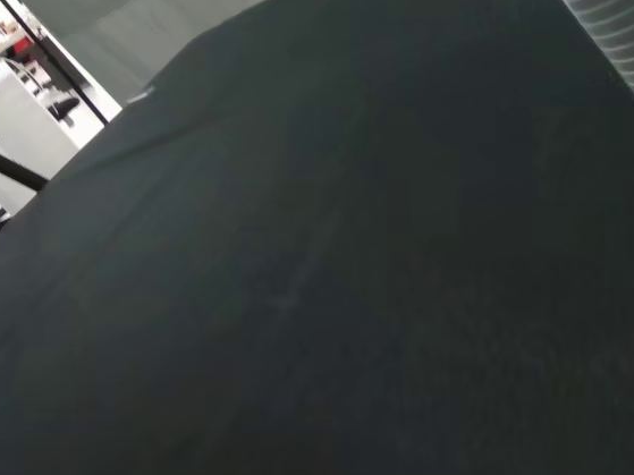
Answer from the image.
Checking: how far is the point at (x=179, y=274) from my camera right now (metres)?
About 0.396 metres from the camera.

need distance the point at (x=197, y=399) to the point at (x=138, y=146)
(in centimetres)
It's about 43.4 centimetres.

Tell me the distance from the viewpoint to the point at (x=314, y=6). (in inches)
I'd say 28.4 inches.

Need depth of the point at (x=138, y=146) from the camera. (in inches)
About 26.6 inches from the camera.

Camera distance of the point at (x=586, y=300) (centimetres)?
21.7 centimetres or so.

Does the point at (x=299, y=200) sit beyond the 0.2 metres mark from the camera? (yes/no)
Yes.

